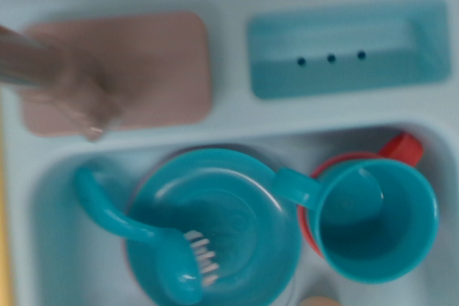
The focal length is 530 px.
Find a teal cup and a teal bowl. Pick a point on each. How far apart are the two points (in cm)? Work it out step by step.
Teal cup: pixel (373, 214), depth ≈ 28.7 cm
Teal bowl: pixel (210, 191), depth ≈ 30.2 cm
Difference across the image ≈ 8.8 cm
Depth difference = 30.2 - 28.7 = 1.5 cm
Total distance = √(difference across the image² + depth difference²) = √(8.8² + 1.5²) = 8.9 cm
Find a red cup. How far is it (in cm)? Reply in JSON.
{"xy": [404, 147], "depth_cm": 27.2}
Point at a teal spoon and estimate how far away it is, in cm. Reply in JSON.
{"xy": [183, 256], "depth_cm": 27.3}
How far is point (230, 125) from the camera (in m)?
0.246
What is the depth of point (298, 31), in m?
0.279
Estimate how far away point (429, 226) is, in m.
0.250
